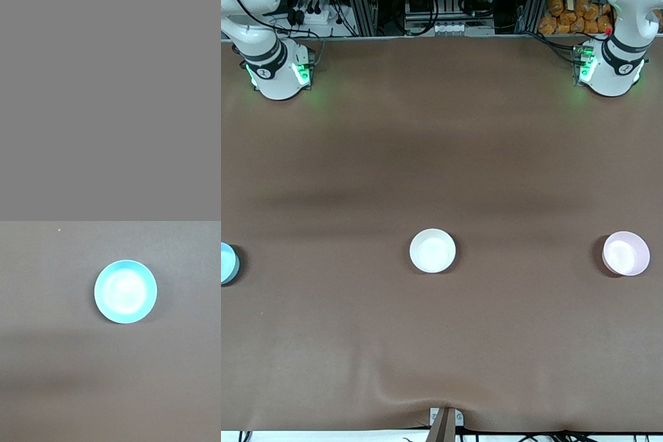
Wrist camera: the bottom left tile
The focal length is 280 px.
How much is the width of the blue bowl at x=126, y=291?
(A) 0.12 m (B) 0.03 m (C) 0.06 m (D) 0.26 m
A
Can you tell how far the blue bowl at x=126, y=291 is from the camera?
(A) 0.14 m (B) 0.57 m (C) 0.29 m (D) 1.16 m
B
